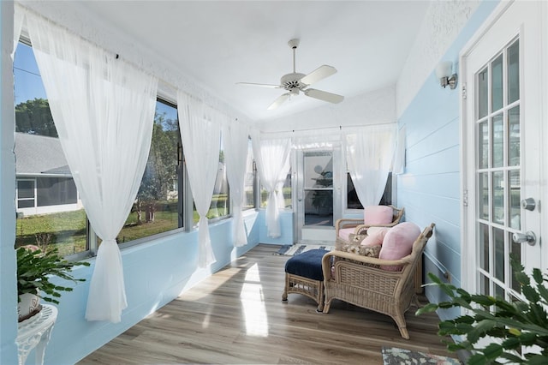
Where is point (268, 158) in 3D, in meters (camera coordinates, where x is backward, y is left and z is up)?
(-5.29, 0.11, 0.49)

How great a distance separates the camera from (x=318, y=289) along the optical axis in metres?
2.64

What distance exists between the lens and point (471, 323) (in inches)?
24.7

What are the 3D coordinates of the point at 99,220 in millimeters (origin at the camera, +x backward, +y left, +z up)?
(-2014, 1335, -292)

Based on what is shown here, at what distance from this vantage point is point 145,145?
240 centimetres

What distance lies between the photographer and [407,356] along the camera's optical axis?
1909 mm

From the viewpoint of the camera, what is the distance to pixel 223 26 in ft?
7.68

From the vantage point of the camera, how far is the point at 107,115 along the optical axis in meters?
2.09

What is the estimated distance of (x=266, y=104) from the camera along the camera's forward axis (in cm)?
448

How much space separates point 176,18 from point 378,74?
3061mm

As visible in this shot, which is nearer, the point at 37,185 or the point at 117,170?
the point at 37,185

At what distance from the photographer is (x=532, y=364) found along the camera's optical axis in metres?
0.52

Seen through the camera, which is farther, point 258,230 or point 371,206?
point 258,230

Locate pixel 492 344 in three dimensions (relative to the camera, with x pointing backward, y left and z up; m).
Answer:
(-0.54, -0.45, -0.33)

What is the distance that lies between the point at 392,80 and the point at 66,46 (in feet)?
14.4

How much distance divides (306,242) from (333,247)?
1.92 feet

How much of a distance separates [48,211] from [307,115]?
4326mm

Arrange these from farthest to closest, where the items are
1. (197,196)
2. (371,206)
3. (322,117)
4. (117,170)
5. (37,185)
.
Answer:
1. (322,117)
2. (371,206)
3. (197,196)
4. (117,170)
5. (37,185)

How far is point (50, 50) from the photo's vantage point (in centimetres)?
174

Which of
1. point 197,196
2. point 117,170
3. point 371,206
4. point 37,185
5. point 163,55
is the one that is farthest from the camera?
point 371,206

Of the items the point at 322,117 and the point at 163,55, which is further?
the point at 322,117

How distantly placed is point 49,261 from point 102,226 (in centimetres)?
97

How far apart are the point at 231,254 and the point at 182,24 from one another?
126 inches
